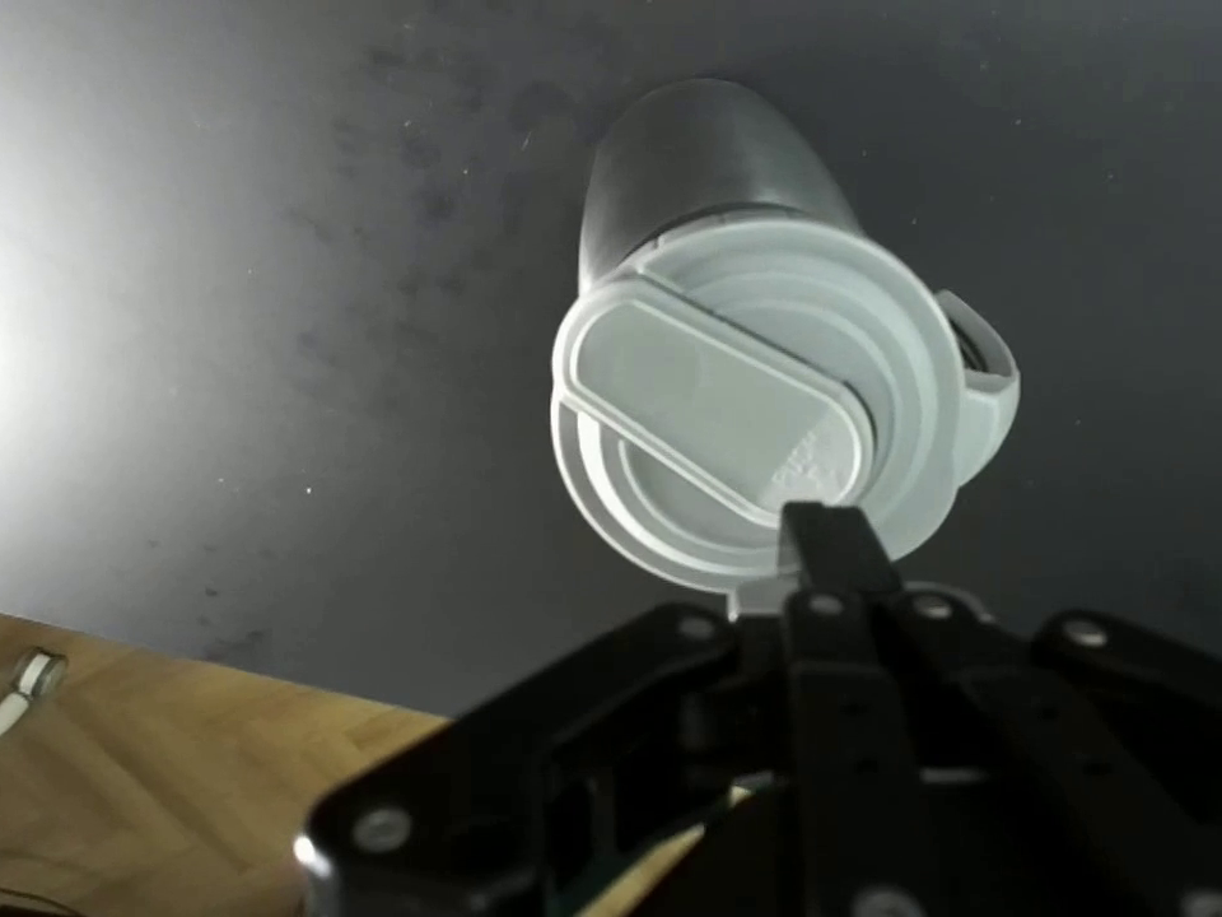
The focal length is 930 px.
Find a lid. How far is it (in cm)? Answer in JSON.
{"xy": [759, 371], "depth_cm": 18.9}
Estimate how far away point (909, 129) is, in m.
0.397
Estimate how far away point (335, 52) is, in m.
0.379
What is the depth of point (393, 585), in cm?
50.3
